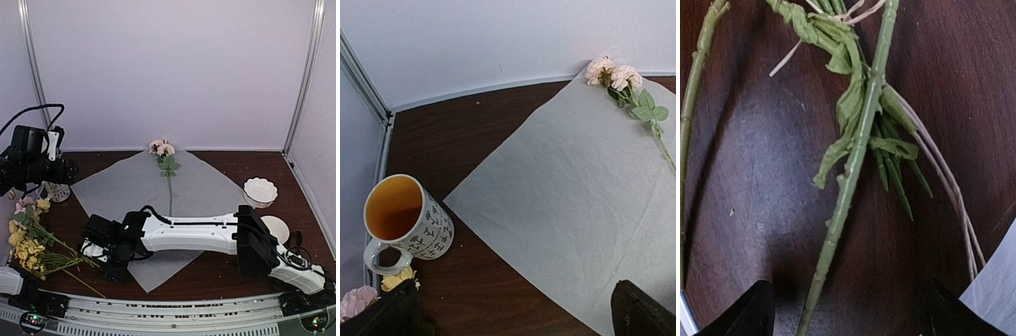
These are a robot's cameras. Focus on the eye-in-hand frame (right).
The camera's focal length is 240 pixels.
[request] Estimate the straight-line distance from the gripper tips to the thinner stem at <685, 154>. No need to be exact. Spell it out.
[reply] Four inches
